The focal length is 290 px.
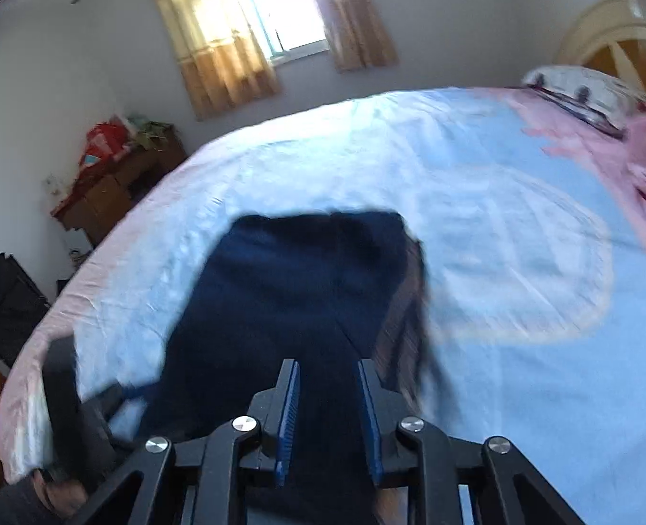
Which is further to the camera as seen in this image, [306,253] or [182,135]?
[182,135]

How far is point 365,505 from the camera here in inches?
4.85

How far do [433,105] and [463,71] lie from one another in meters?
1.19

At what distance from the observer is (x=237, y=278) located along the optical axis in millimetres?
269

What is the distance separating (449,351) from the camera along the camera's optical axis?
20.0 cm

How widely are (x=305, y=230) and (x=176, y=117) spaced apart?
2400 mm

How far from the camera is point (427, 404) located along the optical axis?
0.17 meters

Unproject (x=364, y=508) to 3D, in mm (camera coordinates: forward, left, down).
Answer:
(122, -24, 141)

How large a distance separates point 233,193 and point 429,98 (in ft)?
2.35

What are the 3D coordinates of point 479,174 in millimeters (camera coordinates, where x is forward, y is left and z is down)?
(375, -230, -136)

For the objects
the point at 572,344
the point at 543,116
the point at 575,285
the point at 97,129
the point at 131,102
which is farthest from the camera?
the point at 131,102

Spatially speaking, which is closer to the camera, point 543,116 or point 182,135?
point 543,116

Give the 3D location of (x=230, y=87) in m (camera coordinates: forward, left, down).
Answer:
(1.749, 0.652, -1.276)

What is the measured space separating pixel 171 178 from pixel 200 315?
3.123 ft

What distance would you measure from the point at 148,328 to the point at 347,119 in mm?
761

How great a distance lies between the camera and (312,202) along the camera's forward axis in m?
0.44

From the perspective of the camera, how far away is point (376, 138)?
0.59 metres

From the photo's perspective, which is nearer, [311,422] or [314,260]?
[311,422]

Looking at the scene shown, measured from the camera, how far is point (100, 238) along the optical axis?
155.0 cm

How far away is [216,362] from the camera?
0.678ft

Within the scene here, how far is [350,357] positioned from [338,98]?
1.96 meters

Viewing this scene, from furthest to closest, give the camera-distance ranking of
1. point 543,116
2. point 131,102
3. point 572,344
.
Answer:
point 131,102 > point 543,116 > point 572,344

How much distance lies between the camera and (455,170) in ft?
1.31
